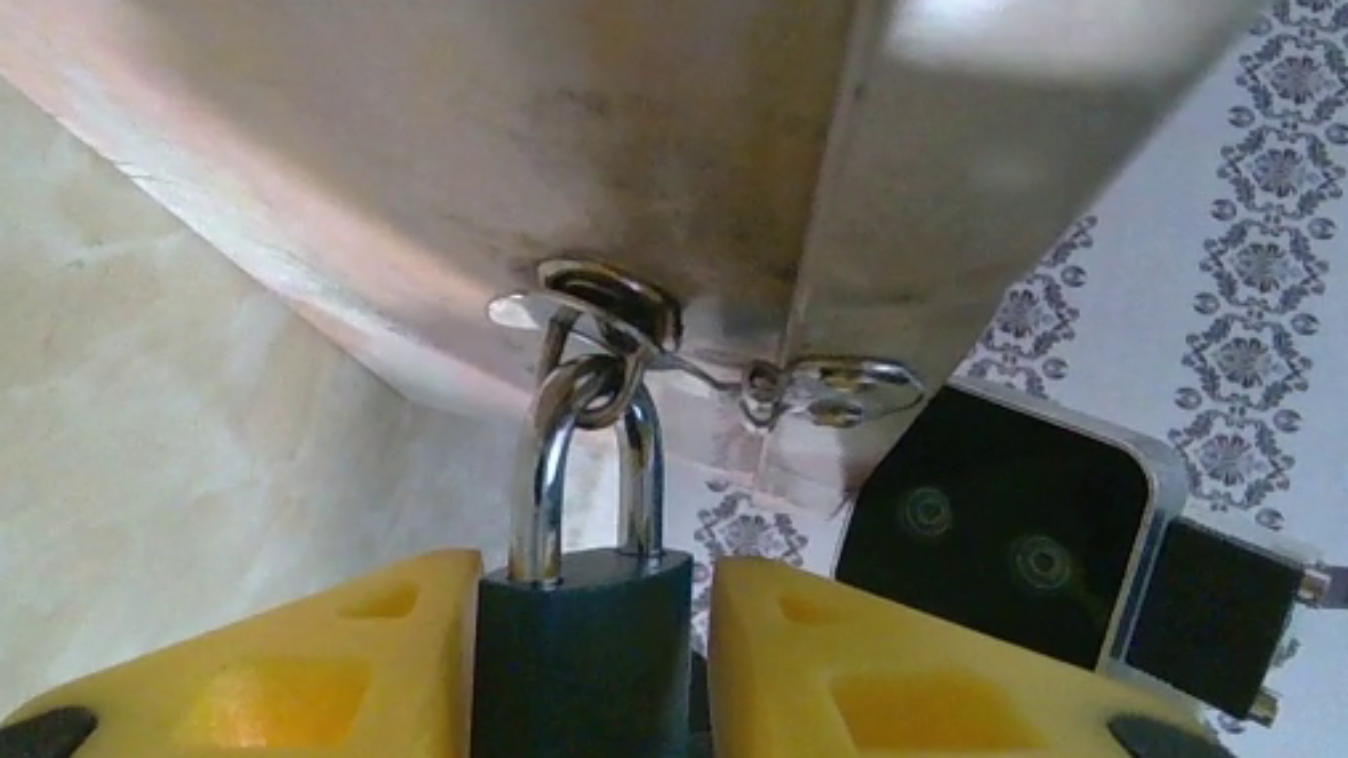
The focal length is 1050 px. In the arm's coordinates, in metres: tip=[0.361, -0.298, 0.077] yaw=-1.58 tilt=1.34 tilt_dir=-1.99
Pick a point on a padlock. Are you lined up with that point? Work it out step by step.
Padlock: at (583, 647)
Where the gripper would land if lowered vertically: (21, 450)
Offset right in the image: about -0.007 m, ignoring height (the point only appears right of the landing spot because of the viewpoint)
Offset up in the image: about 0.011 m, ignoring height (the point only appears below the landing spot because of the viewpoint)
Image right, in the arm's axes = (cos(yaw), sin(yaw)) = (cos(-1.58), sin(-1.58)) = (-0.009, -1.000)
Image up, in the arm's axes = (-sin(yaw), cos(yaw)) = (1.000, -0.009)
Move = offset right * image right + offset up * image up = -0.007 * (-0.009, -1.000) + 0.011 * (1.000, -0.009) = (0.011, 0.007) m
Goal = tip + move = (0.361, -0.298) + (0.011, 0.007) = (0.372, -0.291) m
Distance to move = sqrt(0.011^2 + 0.007^2) = 0.013 m
Lined up (within 0.02 m)? 0.013 < 0.02, so yes
